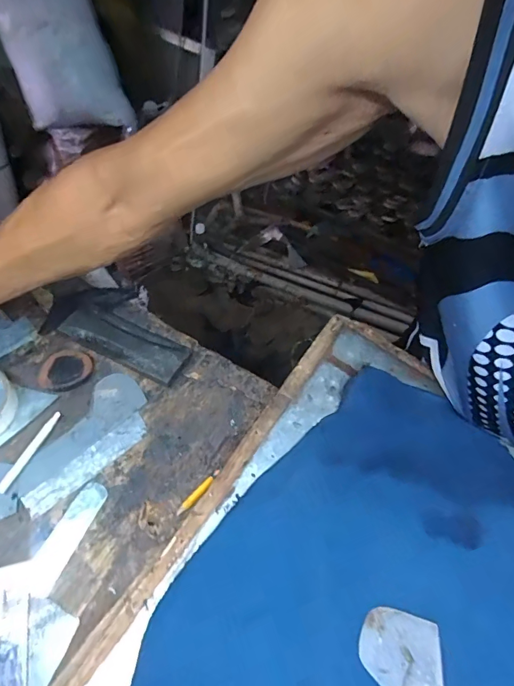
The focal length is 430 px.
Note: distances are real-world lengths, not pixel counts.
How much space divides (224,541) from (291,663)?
0.337 feet

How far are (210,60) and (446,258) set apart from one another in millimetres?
1022

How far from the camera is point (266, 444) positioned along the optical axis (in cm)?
41.9

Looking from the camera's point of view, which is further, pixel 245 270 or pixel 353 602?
pixel 245 270

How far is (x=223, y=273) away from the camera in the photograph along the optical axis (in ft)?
5.632

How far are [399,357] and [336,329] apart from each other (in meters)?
0.077

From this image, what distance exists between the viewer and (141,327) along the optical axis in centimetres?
52.2

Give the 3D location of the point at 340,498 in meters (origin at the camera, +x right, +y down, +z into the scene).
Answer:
(0.077, 0.143, 0.395)

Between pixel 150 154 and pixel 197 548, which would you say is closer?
pixel 150 154

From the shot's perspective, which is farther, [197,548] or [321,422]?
[321,422]

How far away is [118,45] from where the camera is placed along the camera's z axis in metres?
1.332

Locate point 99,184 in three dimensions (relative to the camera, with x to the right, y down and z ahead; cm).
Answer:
(-12.0, -12.1, 32.6)

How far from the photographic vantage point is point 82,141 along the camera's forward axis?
153.3 centimetres

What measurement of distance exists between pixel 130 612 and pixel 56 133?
5.397ft

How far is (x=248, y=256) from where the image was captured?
5.555 ft

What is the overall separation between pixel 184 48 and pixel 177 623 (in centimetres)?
165.2

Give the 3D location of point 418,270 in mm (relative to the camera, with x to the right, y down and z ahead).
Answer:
(600, -270, 1588)

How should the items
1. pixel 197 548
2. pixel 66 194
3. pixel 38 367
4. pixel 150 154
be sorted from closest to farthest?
pixel 150 154, pixel 66 194, pixel 197 548, pixel 38 367

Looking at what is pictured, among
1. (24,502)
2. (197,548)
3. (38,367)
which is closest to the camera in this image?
(197,548)

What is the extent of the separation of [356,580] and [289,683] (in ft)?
0.299

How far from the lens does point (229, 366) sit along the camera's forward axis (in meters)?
0.505

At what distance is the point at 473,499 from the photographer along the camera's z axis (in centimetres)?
38.9

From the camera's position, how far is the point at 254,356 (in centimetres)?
156.3
